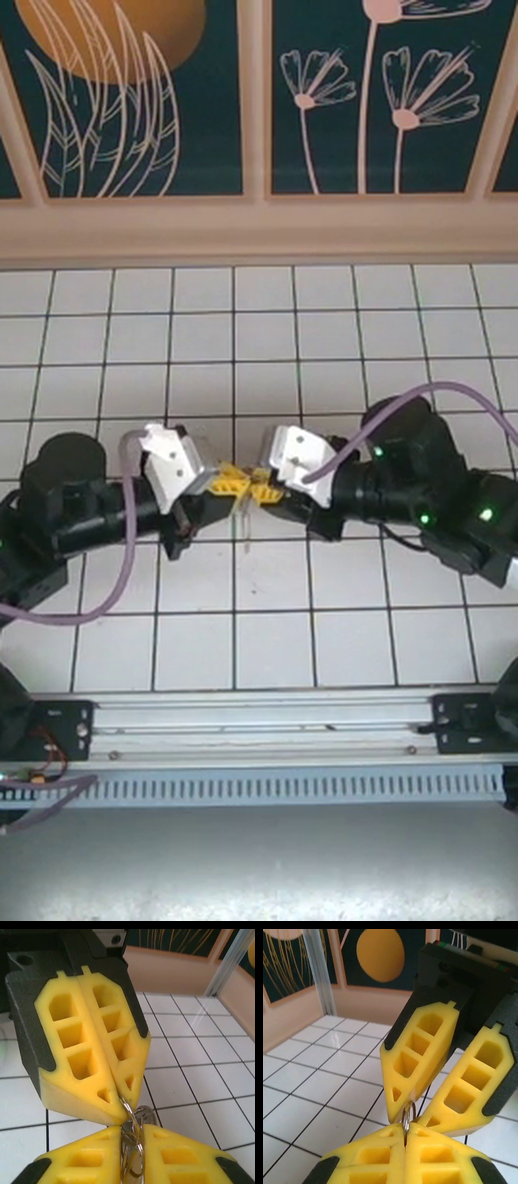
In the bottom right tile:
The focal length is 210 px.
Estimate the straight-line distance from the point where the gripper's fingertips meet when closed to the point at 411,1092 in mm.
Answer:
19

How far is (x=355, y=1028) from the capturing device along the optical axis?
0.758 metres

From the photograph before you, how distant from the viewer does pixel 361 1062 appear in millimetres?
591

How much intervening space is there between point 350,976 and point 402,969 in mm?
213

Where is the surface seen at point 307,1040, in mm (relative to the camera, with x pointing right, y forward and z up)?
(-273, 702, 51)

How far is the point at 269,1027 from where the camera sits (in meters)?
0.692

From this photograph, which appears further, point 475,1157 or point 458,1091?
point 458,1091

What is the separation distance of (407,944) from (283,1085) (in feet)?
1.782

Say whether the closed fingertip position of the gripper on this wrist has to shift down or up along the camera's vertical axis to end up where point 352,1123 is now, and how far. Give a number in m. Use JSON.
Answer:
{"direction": "down", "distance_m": 0.100}

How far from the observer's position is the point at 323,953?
30.76 inches

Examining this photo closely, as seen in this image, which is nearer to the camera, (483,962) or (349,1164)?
(349,1164)

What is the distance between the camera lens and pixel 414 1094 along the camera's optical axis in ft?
0.346

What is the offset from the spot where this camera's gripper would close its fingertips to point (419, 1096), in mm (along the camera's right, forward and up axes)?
(11, 24, 12)

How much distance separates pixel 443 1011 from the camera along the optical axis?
0.333 feet

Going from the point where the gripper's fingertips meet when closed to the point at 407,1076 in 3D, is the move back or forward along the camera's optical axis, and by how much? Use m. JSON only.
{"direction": "forward", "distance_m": 0.022}

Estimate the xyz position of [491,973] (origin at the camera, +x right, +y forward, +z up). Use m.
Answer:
(0.049, 0.099, 0.040)

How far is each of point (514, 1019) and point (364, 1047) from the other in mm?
579

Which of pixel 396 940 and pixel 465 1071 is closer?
pixel 465 1071

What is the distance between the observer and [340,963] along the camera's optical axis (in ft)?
2.568

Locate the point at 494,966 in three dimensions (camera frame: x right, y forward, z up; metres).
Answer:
(0.052, 0.102, 0.045)

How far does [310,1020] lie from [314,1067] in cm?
33.1

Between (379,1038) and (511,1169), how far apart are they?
1.619 feet

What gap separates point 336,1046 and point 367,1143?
0.618 meters

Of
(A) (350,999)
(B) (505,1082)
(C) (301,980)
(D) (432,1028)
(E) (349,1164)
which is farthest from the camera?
(A) (350,999)

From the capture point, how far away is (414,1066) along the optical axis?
105 millimetres

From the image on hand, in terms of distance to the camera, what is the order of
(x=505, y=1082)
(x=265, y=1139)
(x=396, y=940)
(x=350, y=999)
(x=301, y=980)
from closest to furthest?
(x=505, y=1082)
(x=265, y=1139)
(x=396, y=940)
(x=301, y=980)
(x=350, y=999)

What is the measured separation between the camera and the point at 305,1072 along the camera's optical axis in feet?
1.855
